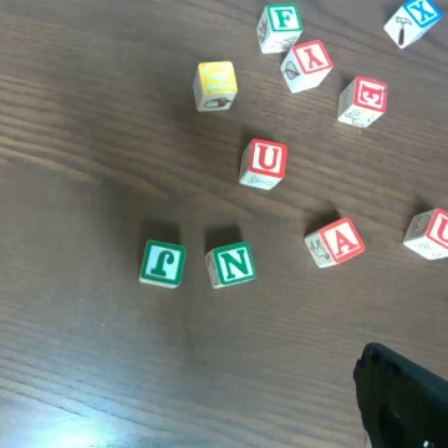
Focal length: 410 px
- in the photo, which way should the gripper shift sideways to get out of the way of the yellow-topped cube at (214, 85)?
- Left
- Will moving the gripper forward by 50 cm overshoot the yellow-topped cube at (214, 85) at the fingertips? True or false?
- True
